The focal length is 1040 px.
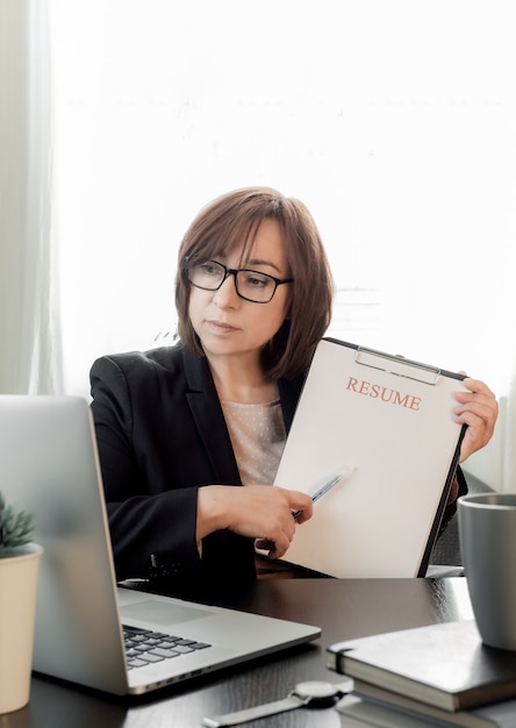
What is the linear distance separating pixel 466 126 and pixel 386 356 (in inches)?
54.4

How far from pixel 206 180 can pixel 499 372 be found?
0.91 metres

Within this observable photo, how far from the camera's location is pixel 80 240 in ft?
8.59

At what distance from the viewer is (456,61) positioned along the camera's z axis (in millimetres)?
2762

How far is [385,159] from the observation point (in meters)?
2.75

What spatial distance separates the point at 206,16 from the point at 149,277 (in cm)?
69

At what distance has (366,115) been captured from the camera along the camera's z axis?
108 inches

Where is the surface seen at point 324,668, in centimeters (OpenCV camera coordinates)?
(6, 26, 90)

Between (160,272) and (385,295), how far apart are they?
59cm

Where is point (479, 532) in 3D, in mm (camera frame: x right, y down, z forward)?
(157, 119, 738)

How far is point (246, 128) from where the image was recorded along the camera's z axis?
2.70m

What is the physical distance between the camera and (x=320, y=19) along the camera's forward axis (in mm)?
2713

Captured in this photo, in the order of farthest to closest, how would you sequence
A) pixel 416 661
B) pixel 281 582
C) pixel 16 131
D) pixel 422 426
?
pixel 16 131
pixel 422 426
pixel 281 582
pixel 416 661

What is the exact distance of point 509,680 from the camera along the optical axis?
656 mm

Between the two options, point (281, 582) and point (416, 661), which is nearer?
point (416, 661)

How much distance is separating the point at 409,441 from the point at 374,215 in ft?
4.22

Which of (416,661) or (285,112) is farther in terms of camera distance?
(285,112)

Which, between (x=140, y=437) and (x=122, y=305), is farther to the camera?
(x=122, y=305)

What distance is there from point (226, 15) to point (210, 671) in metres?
2.15

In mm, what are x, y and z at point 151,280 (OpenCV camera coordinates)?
(-272, -212, 2656)

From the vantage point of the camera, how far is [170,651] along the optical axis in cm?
90

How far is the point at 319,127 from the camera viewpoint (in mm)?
2723

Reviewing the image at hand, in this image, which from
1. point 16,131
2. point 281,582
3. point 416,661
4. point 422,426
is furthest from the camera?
point 16,131
